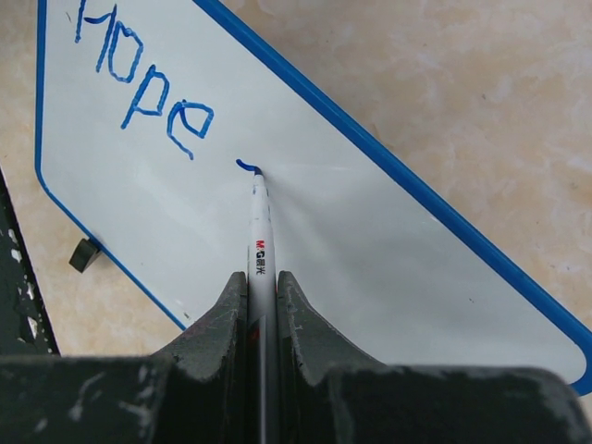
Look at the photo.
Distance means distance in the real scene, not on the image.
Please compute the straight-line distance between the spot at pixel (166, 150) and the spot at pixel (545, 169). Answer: 11.7 inches
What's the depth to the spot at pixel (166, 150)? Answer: 8.1 inches
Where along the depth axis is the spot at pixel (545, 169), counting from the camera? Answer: 13.0 inches
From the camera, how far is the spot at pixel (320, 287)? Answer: 8.0 inches
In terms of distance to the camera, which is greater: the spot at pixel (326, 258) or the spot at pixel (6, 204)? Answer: the spot at pixel (6, 204)
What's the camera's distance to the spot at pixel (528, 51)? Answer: 13.2 inches
